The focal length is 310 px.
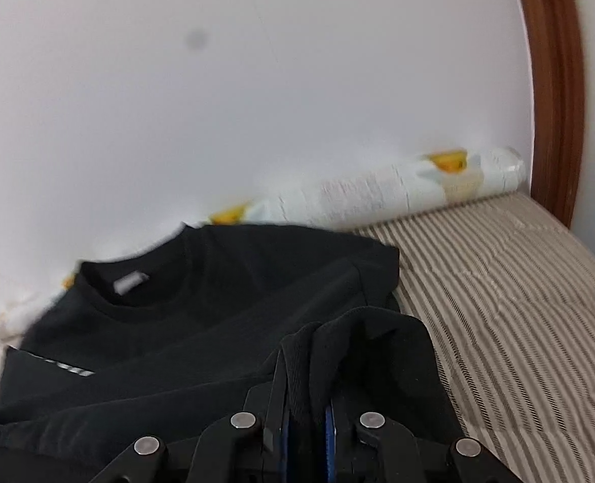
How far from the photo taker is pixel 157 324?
0.264m

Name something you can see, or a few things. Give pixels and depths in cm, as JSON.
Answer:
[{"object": "sweatshirt", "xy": [199, 300], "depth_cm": 27.0}]

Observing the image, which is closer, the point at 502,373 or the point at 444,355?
the point at 502,373

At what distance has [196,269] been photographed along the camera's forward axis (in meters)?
0.286

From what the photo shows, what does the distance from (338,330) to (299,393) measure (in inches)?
1.25

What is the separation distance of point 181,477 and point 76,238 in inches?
15.20

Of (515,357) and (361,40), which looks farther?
(361,40)

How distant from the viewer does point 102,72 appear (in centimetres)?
24.1

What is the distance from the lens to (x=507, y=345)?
0.550 ft

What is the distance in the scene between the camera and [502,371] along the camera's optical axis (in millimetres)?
154

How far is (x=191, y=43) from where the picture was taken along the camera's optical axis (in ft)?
0.789

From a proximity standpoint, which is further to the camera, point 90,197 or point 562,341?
point 90,197

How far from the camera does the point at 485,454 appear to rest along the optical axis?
53mm

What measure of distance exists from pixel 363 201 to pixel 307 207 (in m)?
0.054

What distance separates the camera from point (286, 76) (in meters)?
0.265

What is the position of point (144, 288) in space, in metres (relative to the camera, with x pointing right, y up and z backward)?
(-0.158, -0.046, -0.295)

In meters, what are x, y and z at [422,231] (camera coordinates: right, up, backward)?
(0.121, 0.012, -0.290)

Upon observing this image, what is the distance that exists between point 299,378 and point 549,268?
0.790 feet
